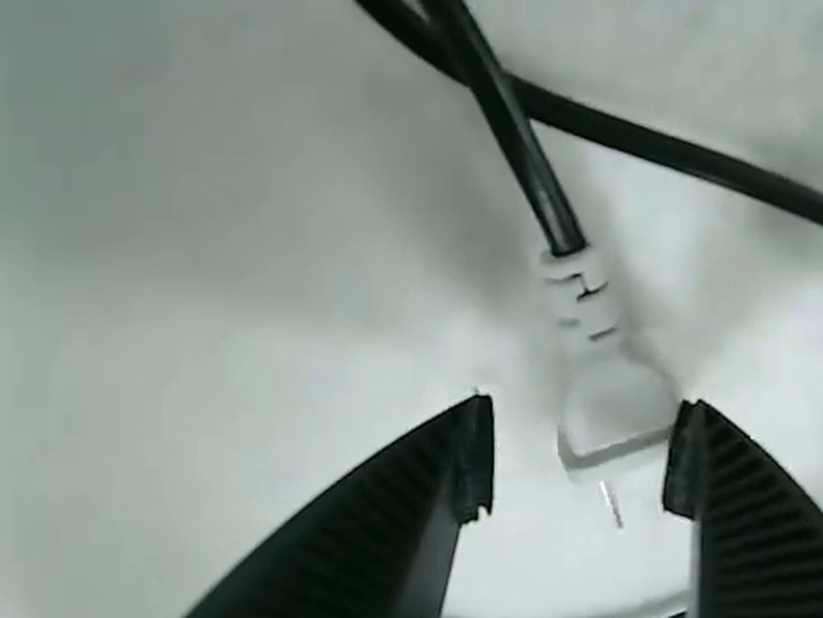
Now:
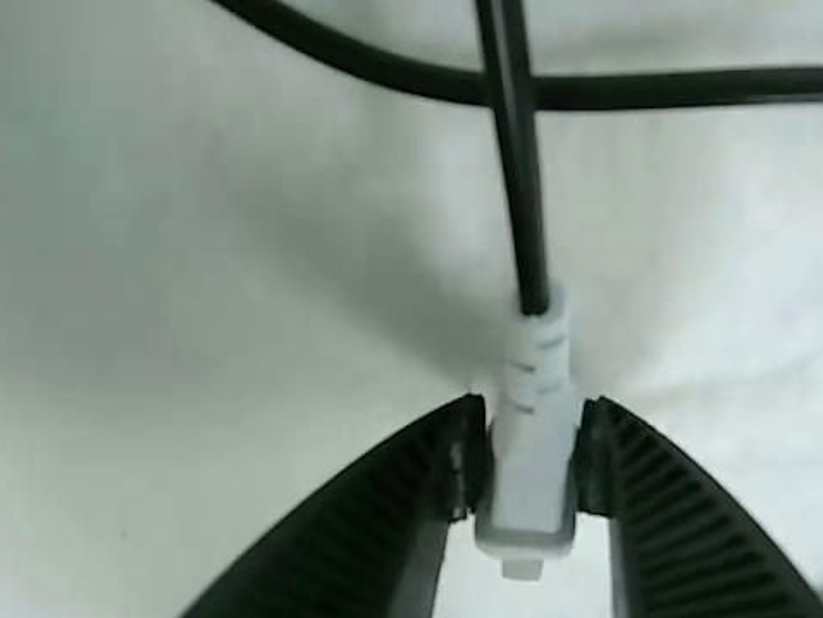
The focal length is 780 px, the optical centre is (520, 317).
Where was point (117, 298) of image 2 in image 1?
[49, 140]
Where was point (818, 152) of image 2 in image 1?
[726, 238]
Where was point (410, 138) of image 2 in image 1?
[397, 98]
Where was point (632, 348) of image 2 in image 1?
[519, 352]
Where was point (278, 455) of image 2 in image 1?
[147, 345]
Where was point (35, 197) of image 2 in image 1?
[9, 14]
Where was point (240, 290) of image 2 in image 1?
[178, 175]
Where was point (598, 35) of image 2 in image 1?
[589, 75]
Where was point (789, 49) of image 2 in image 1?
[732, 147]
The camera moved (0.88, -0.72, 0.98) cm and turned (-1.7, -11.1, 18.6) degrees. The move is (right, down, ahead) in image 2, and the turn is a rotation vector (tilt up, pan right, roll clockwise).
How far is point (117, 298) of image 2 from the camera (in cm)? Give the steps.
In image 1: (49, 140)
Lens distortion: small
Without the rotation = (49, 140) rotated by (1.7, 11.1, -18.6) degrees = (201, 256)
Shift in x = 201 - 117 = 84 px
Pixels from centre = 201 - 520 = -319 px
Depth = (focal length * move right - pixels from centre * move ahead) / shift = (780 * 0.88 - (-319) * 0.98) / 84 = (686.4 - (-312.62)) / 84 = 999.02 / 84 = 11.9 cm
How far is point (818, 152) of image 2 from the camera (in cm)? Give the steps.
In image 1: (726, 238)
Lens distortion: small
Without the rotation = (726, 238) rotated by (1.7, 11.1, -18.6) degrees = (853, 117)
Shift in x = 853 - 818 = 35 px
Pixels from centre = 853 - 520 = 333 px
Depth = (focal length * move right - pixels from centre * move ahead) / shift = (780 * 0.88 - 333 * 0.98) / 35 = (686.4 - 326.34) / 35 = 360.06 / 35 = 10.3 cm
